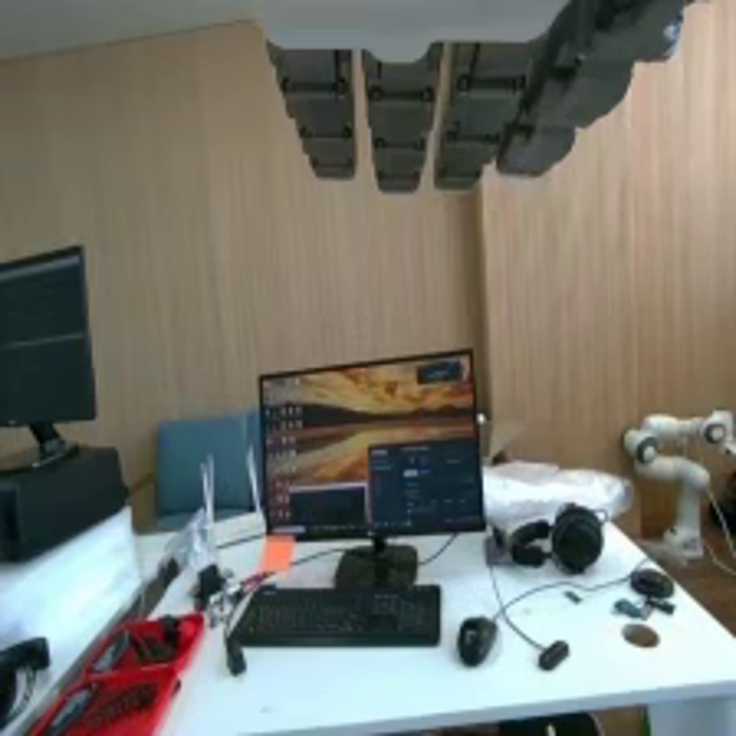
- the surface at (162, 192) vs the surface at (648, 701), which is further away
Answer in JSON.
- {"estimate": "surface at (162, 192)"}
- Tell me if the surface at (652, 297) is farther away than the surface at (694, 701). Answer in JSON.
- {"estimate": true}
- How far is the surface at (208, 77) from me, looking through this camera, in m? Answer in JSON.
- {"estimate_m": 2.65}
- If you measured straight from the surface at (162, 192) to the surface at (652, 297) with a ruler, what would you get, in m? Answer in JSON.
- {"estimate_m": 2.89}
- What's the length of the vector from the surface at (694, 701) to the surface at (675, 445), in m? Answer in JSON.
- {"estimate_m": 2.24}
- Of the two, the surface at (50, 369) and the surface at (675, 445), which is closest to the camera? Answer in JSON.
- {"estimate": "surface at (50, 369)"}
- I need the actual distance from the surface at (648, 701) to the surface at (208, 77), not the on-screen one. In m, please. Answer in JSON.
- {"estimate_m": 2.94}
